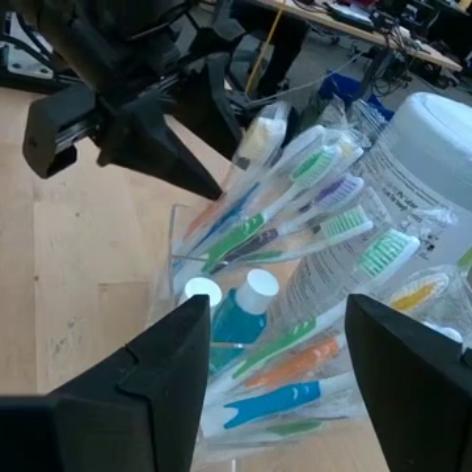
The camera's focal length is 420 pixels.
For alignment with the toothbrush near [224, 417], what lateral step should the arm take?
left: 0.017 meters
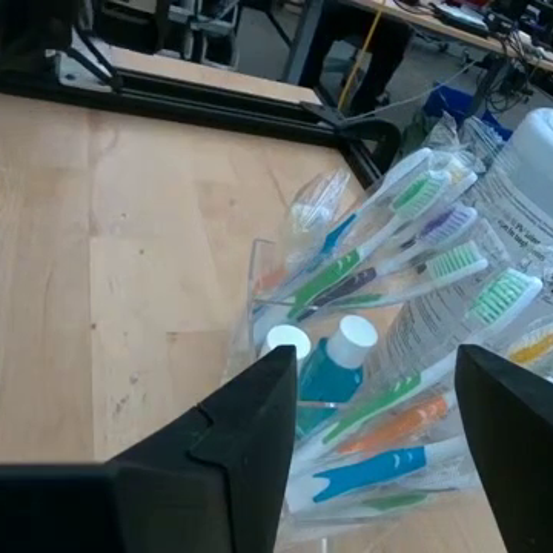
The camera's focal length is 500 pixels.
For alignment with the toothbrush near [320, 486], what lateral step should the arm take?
left: 0.014 meters
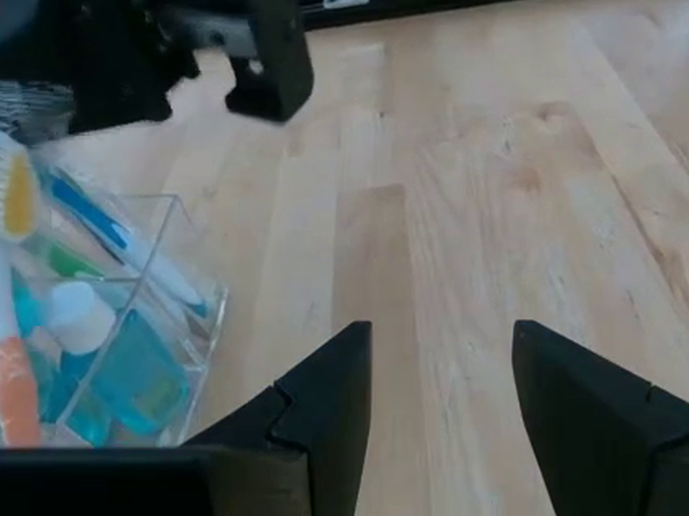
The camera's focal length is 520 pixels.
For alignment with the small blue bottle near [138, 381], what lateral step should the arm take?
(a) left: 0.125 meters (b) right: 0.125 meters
a
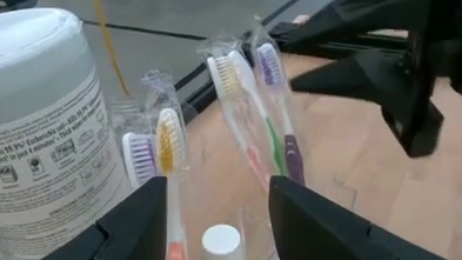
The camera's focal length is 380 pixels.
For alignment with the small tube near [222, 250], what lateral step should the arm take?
right: 0.013 meters
